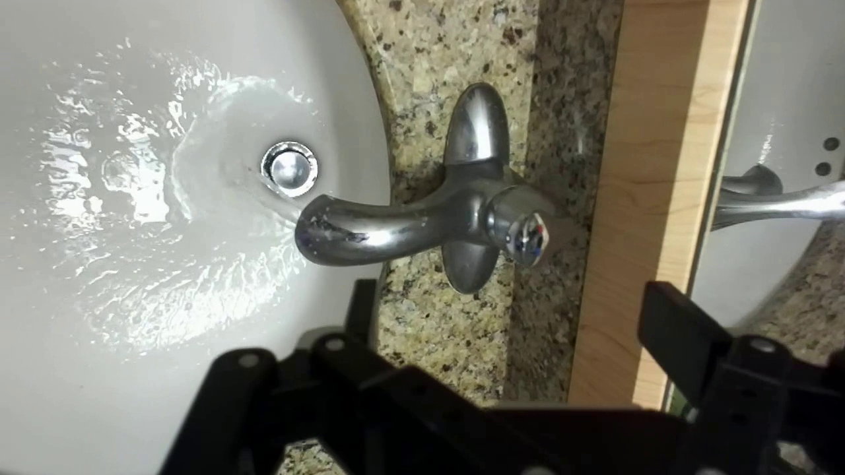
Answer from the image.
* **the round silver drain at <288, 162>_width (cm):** 5.3
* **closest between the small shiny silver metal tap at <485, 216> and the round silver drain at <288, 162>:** small shiny silver metal tap
